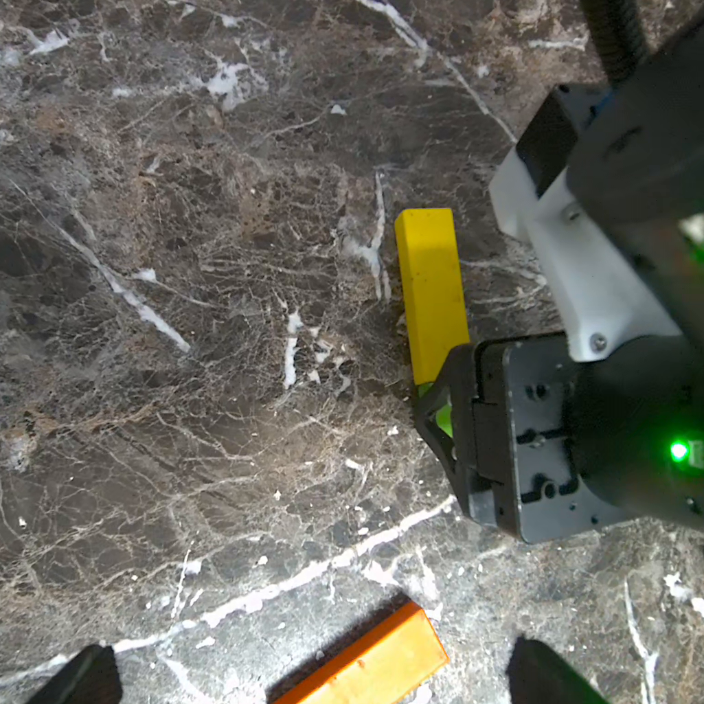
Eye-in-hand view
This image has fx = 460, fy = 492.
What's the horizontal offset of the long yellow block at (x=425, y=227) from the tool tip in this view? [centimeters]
right: 6.5 centimeters

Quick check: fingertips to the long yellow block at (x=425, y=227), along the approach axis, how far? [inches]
~8.1 inches

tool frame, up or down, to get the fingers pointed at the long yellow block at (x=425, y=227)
up

